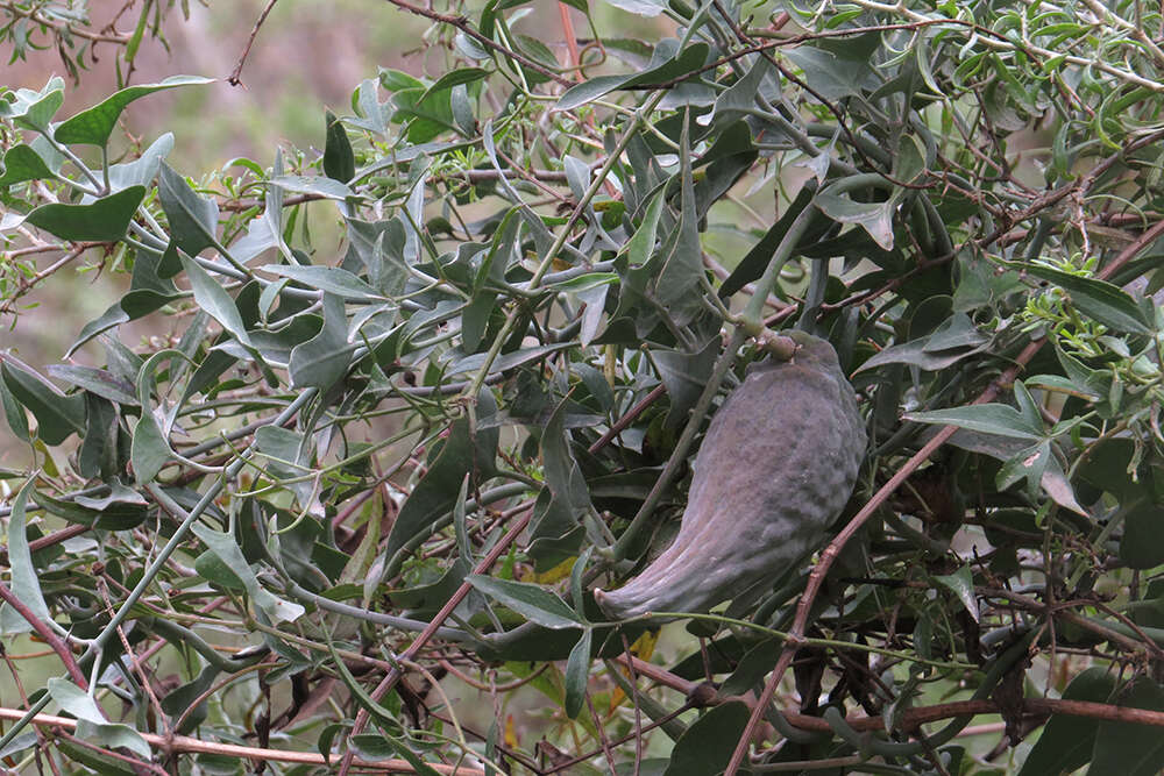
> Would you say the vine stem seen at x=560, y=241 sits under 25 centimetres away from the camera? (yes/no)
No
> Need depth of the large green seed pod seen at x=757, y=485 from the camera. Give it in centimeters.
Approx. 51.3 centimetres
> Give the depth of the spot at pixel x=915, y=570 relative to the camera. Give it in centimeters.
Approx. 59.0 centimetres
